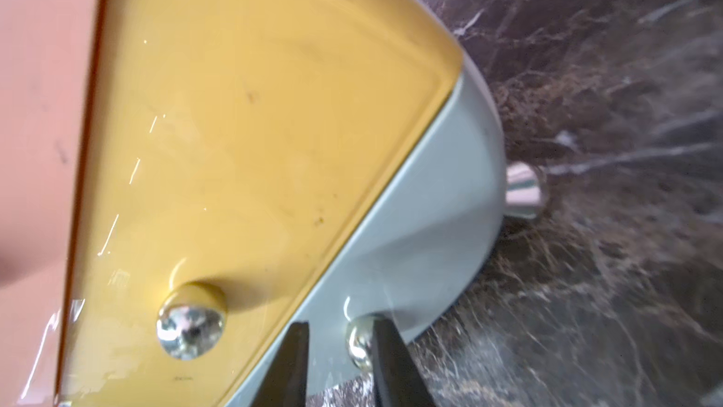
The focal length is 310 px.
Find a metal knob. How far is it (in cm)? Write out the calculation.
Location: (195, 308)
Opposite edges: (159, 313), (223, 329)
Size in pixels = √((223 - 159)² + (329 - 313)²) = 66 px
True size ≈ 2.2 cm
Depth = focal length × true size / size in pixels = 310 × 2.2 / 66 = 10.3 cm
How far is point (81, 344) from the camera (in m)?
0.118
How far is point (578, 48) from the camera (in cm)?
15.5
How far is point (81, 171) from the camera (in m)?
0.071
